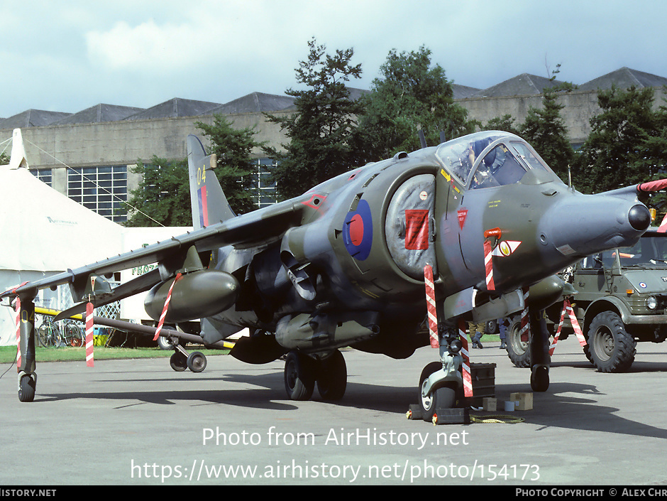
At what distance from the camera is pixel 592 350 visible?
16.0m

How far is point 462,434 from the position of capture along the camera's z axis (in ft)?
25.6

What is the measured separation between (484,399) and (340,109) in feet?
102

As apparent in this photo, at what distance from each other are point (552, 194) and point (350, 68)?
32860 mm

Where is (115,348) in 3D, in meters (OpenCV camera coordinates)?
(-8.16, 3.66, 27.83)

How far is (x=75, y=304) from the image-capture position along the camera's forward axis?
12.5 meters

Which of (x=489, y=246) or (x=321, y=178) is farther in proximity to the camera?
(x=321, y=178)

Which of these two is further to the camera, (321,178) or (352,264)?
(321,178)

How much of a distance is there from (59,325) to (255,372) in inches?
535

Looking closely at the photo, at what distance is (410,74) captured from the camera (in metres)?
61.8

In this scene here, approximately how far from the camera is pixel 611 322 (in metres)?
15.4

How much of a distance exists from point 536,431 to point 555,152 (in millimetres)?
32306

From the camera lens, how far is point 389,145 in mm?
42713

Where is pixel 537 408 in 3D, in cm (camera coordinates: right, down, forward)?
(278, 215, 1015)

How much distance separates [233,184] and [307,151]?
5.74m

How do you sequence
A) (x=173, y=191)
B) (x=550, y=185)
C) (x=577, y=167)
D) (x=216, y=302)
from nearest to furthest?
(x=550, y=185) → (x=216, y=302) → (x=577, y=167) → (x=173, y=191)

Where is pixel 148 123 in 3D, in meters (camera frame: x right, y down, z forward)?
(-13.65, -9.38, 54.96)

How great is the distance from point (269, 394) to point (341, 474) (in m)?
7.52

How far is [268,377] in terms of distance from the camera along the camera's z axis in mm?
16940

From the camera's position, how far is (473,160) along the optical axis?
8.73 meters

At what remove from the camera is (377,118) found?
1664 inches

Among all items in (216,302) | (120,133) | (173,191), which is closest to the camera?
(216,302)
